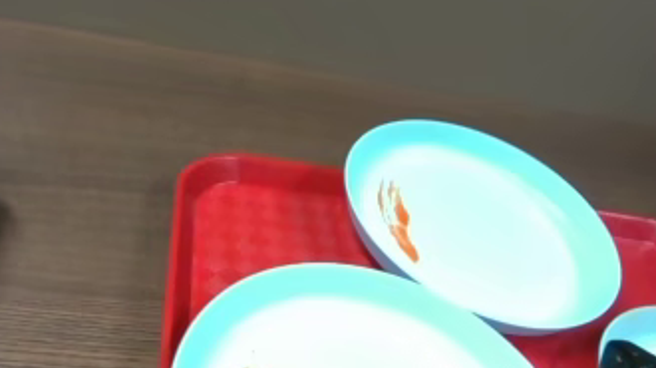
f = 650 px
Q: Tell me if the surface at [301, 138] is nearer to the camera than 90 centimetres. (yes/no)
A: Yes.
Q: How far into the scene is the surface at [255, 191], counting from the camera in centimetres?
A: 42.6
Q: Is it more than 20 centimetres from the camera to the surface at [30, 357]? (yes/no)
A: Yes.
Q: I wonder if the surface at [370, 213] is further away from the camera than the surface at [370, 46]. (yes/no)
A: No.
